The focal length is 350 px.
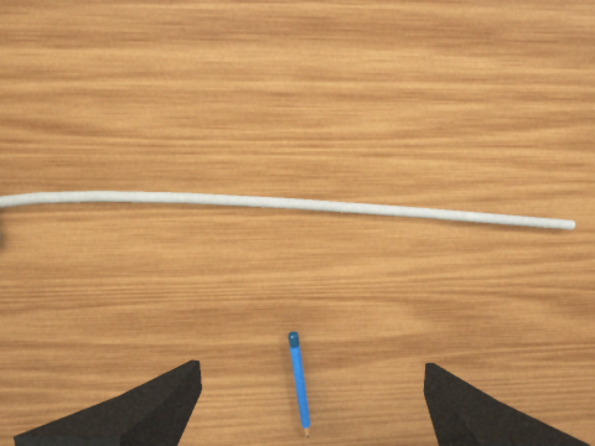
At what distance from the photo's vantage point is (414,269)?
0.229 meters

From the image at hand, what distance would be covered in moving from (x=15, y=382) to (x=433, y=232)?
1.014 ft

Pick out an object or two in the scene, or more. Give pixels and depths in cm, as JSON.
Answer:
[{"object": "pencil", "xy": [299, 380], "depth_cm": 25.6}]

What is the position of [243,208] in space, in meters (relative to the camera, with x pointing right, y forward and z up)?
(-0.032, 0.217, 0.009)

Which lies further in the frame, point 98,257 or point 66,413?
point 66,413

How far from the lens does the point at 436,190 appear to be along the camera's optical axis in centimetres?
20.9

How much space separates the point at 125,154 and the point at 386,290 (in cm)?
18.1

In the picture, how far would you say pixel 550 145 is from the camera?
0.646 feet

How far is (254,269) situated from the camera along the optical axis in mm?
231

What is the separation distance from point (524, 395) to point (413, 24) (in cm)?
28.8

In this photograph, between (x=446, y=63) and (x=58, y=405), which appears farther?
(x=58, y=405)

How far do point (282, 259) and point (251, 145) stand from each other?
0.074m

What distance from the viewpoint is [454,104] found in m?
0.191

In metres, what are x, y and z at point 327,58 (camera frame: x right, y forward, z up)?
(0.017, 0.185, 0.087)

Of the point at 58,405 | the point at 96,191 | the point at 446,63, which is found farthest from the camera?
the point at 58,405

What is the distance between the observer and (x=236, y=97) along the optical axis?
0.636ft

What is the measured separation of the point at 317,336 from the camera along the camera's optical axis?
9.82 inches

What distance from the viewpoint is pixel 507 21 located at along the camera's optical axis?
6.90 inches
